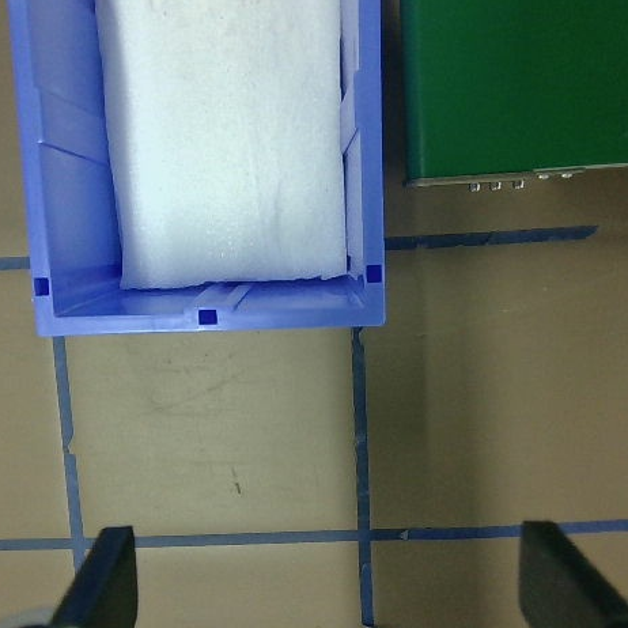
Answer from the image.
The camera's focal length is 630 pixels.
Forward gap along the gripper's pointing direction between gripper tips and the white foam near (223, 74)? The forward offset of the white foam near (223, 74) from the gripper's fingertips along the approach axis is 12.0 in.
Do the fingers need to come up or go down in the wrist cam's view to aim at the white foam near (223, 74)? To line up on the white foam near (223, 74), the camera view shows the gripper should go up.
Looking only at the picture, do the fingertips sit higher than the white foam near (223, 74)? No.
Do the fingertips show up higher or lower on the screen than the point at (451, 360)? In the photo, the fingertips appear lower than the point at (451, 360).
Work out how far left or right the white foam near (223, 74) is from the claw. The off-center distance of the white foam near (223, 74) from the gripper centerline is 2.0 in left.
